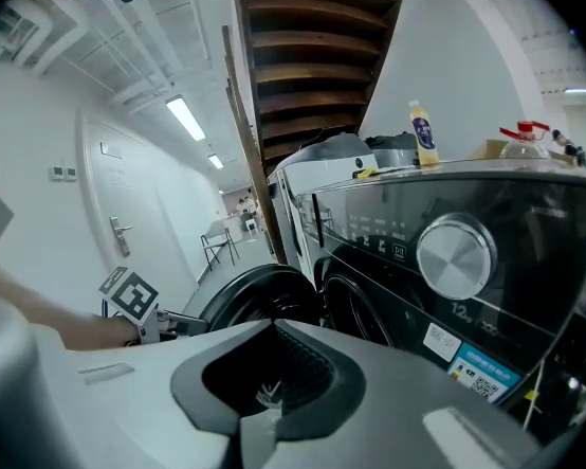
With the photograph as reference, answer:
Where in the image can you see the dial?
(455,255)

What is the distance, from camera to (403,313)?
162mm

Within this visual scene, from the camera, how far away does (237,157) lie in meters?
3.84

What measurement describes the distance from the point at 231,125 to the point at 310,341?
11.323 feet

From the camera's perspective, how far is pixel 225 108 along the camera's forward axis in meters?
2.04

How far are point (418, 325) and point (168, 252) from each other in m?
2.27

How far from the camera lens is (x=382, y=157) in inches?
38.33

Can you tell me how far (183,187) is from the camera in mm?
2469

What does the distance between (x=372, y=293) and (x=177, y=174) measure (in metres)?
3.20

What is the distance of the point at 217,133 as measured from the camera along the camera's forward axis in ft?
8.74

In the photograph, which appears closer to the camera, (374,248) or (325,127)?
(374,248)

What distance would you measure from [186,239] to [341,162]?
2.43 meters

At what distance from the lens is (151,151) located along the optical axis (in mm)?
1631

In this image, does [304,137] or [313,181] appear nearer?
[313,181]

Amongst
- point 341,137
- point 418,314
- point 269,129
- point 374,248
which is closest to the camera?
point 418,314

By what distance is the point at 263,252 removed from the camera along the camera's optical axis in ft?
8.63

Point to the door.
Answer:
[256,294]

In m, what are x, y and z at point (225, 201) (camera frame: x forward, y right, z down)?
(3.996, -1.768, -0.892)

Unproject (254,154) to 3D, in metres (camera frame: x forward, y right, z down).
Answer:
(1.620, -0.405, -0.881)
